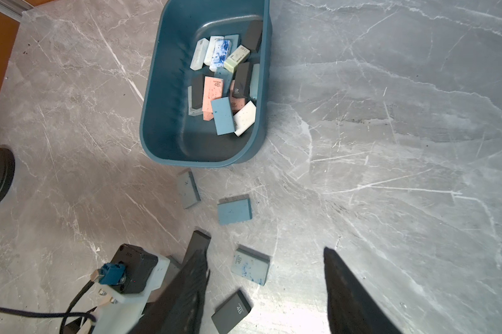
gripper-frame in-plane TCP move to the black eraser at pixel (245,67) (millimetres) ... 29 left, 43 up
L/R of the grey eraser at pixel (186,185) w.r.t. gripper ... left
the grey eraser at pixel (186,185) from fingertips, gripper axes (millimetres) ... 114 left, 100 down, 181 forward
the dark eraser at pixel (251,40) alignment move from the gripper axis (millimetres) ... 23 left, 73 up
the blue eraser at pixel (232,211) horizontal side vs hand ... left
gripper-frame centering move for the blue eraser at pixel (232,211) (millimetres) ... 44 left, 113 down
